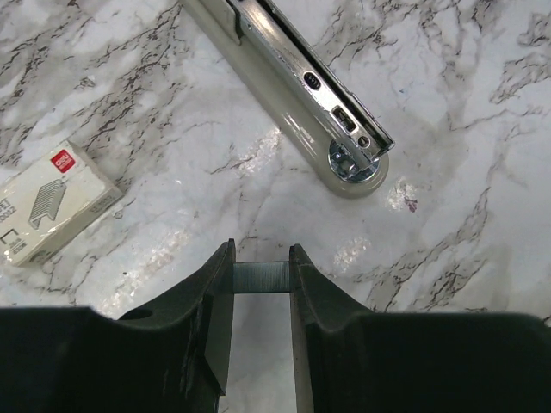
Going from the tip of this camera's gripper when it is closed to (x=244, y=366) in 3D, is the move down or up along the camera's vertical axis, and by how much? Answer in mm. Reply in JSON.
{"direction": "down", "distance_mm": 61}

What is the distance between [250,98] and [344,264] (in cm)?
10.2

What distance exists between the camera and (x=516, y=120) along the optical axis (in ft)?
0.647

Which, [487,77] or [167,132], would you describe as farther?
[487,77]

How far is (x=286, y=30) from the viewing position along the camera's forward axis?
15.7 centimetres

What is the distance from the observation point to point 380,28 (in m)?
0.191

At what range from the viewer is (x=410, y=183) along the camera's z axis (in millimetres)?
187

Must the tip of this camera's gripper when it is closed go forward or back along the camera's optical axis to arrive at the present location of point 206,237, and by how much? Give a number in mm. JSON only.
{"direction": "forward", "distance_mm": 24}

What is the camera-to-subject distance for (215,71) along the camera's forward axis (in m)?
0.179

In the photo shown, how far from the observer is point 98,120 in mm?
171

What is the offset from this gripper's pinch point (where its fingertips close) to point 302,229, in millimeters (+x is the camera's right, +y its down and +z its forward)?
(19, -9, 30)

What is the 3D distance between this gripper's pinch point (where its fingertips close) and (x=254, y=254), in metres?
0.027

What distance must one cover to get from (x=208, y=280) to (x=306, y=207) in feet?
0.299

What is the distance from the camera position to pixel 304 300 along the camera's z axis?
3.37 inches

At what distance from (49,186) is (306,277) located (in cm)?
12.7

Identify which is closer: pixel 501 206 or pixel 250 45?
pixel 250 45

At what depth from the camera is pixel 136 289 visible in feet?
0.550

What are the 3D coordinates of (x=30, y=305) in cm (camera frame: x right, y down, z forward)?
(-12.0, 4.6, 16.2)

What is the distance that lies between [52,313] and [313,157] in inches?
6.06

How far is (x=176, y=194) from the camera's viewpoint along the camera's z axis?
17.3cm

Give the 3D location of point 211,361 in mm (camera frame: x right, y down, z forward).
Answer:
(-17, 38, 84)

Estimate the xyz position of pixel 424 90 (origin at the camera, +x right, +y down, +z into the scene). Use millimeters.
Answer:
(84, -69, 192)

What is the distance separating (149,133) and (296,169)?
3.10 inches

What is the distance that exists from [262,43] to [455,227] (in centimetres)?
14.2
